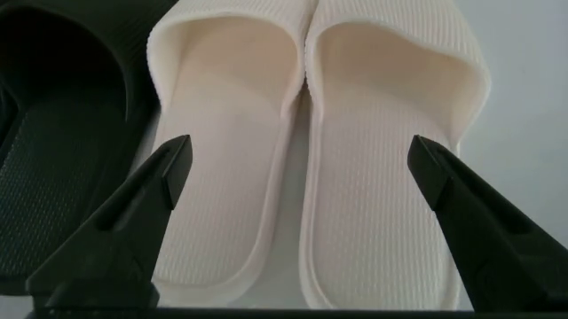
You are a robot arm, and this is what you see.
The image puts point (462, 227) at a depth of 9 centimeters.
